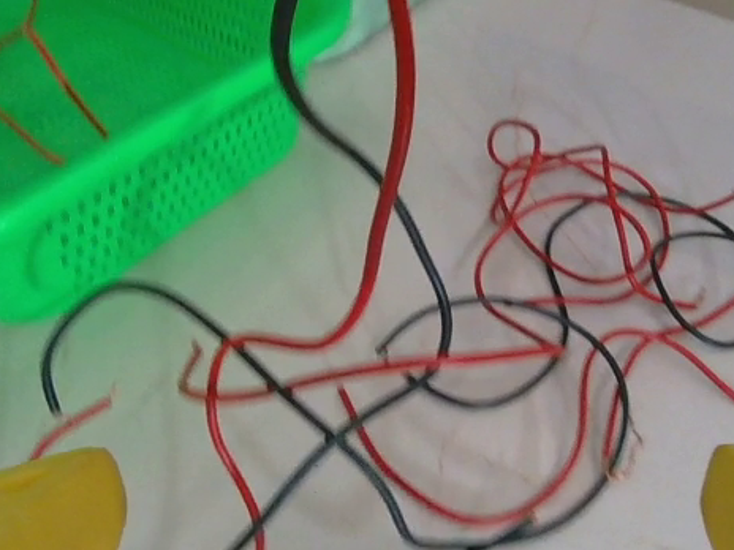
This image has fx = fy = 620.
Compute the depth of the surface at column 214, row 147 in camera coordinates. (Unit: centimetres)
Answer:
29.7
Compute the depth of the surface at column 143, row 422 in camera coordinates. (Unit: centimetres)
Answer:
27.0
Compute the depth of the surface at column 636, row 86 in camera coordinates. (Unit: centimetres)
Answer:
42.6
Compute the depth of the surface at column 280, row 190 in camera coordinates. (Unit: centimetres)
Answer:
35.6
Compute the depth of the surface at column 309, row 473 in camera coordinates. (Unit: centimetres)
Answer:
25.5
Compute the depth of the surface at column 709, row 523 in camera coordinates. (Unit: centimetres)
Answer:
9.2
